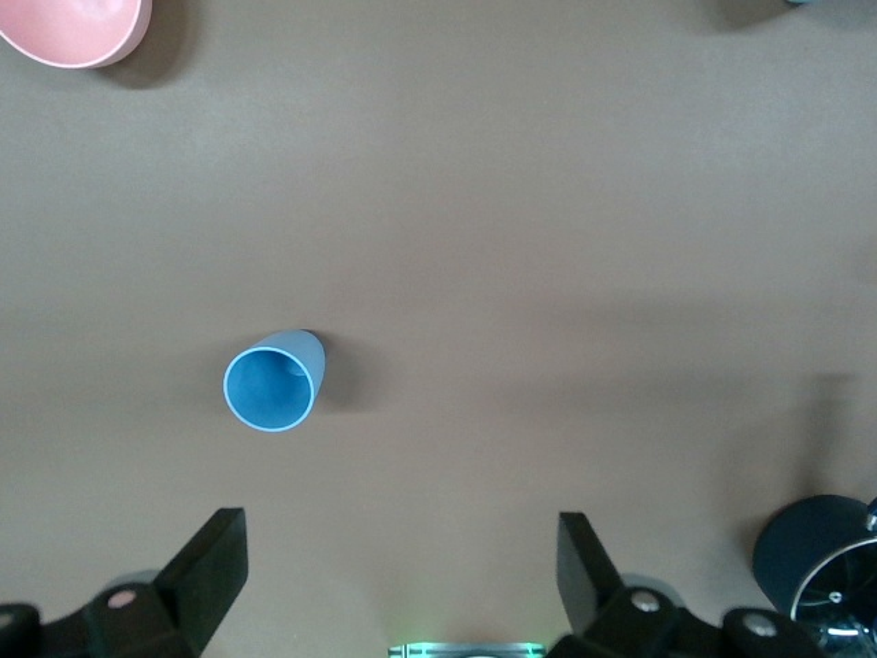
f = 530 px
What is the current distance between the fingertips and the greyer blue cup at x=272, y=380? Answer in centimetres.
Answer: 40.5 cm
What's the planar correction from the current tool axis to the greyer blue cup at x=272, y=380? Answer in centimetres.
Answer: left: 15.7 cm, down: 3.3 cm
